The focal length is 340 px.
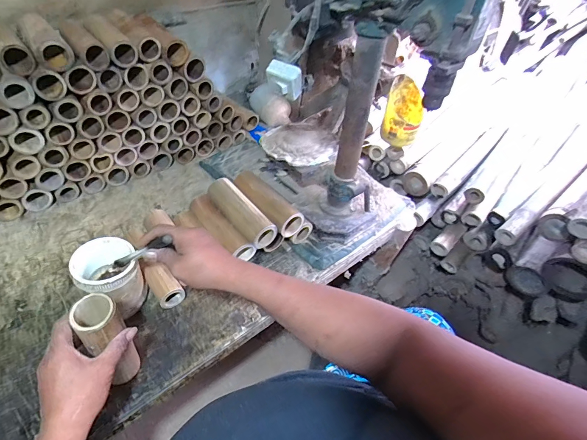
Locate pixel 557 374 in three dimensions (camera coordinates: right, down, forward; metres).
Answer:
(0.806, 0.472, 1.084)

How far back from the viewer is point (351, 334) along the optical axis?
0.40m

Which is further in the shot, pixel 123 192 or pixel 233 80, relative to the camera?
pixel 233 80

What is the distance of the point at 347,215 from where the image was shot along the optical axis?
0.76m

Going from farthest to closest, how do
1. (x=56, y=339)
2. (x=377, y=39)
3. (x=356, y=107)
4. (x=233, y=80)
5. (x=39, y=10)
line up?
(x=233, y=80)
(x=39, y=10)
(x=356, y=107)
(x=377, y=39)
(x=56, y=339)

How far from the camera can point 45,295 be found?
0.60m

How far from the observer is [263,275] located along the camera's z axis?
17.60 inches

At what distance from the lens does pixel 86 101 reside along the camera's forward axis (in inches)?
26.51

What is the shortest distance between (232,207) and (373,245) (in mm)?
341

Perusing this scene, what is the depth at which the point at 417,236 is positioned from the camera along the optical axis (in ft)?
3.54

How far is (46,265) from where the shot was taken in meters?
0.64

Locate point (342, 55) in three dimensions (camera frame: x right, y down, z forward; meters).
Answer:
(0.119, -0.401, 0.833)

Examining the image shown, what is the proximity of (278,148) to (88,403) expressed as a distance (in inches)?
22.26

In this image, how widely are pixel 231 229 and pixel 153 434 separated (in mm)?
654

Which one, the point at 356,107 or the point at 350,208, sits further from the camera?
the point at 350,208

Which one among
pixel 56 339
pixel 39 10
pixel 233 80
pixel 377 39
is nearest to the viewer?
pixel 56 339

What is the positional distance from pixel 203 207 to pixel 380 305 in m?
0.45

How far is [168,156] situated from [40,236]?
1.134 feet

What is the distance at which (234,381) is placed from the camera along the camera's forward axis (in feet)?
3.43

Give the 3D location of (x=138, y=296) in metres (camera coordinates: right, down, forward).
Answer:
(-0.274, 0.135, 0.583)

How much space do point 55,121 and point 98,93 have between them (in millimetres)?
101

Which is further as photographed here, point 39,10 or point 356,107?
point 39,10

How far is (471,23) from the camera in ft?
1.35
